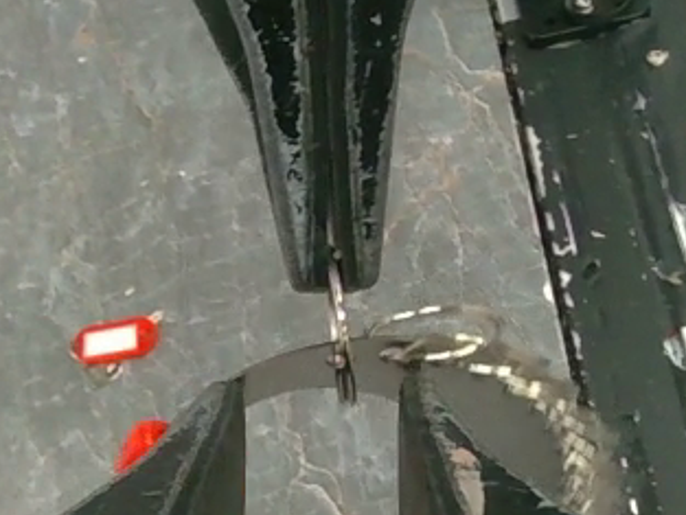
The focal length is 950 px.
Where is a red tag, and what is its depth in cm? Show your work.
Pixel: (119, 340)
Endpoints: (71, 349), (159, 334)
Apparent size = sqrt((159 - 71)**2 + (349 - 334)**2) = 89 px
Real size ~ 5.0 cm
Distance = focal length * real size / apparent size = 950 * 5.0 / 89 = 53.4 cm
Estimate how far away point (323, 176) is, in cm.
12.3
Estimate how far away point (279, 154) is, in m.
0.12
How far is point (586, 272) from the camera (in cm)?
46.2
